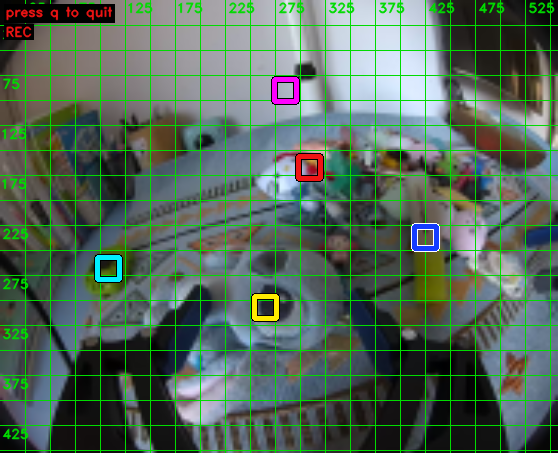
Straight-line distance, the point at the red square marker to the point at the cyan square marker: 26 cm.
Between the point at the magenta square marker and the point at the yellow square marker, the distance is 41 cm.
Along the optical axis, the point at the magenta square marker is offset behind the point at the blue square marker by 22 cm.
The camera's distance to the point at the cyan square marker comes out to 19 cm.
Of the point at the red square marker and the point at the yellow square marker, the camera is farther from the point at the red square marker.
